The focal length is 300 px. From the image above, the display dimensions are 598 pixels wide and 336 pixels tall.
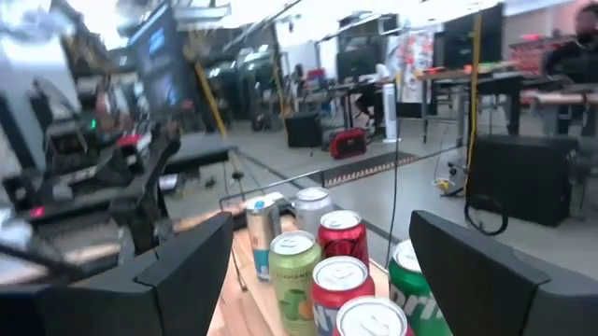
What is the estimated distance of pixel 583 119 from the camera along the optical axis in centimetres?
179.0

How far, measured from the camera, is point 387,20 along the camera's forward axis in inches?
184.48

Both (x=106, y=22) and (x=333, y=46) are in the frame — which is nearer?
(x=106, y=22)

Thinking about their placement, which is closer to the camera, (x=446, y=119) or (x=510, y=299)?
(x=510, y=299)

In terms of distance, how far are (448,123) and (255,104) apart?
2.98 m

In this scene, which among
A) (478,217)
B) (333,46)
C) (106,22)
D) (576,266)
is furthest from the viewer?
(333,46)

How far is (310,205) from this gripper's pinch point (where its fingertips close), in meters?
0.38

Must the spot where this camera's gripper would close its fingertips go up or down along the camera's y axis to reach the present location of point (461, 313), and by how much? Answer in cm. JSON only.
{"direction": "down", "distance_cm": 1.9}

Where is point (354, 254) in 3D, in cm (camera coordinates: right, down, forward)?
(7.4, 10.8, 38.7)

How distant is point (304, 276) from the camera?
34.9 centimetres

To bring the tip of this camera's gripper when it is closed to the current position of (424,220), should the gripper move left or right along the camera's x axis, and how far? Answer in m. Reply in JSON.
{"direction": "right", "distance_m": 0.030}

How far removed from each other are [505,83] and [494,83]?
0.303 feet

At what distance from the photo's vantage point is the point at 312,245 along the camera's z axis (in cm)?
35.9

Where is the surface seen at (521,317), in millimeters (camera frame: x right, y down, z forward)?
(45, 30, 60)

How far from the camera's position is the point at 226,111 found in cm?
510.0

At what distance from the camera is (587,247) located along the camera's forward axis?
1696mm

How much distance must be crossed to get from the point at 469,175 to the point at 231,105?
392.5cm

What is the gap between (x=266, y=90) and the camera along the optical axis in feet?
16.48

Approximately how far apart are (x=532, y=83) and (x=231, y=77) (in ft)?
13.14

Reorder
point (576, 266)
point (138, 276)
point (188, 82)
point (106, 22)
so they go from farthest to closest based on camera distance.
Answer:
point (106, 22), point (576, 266), point (188, 82), point (138, 276)

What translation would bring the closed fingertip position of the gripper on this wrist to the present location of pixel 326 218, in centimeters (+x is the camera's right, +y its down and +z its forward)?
(3.0, 4.8, 30.5)

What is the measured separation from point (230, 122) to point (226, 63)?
37.72 inches

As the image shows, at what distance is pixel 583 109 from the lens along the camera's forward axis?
1770 millimetres

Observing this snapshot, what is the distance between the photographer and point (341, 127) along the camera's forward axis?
452.8cm

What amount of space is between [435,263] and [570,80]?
276.3 cm

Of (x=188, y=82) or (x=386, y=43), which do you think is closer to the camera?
(x=188, y=82)

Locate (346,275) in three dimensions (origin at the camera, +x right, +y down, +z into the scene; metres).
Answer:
(0.048, 0.104, 0.297)
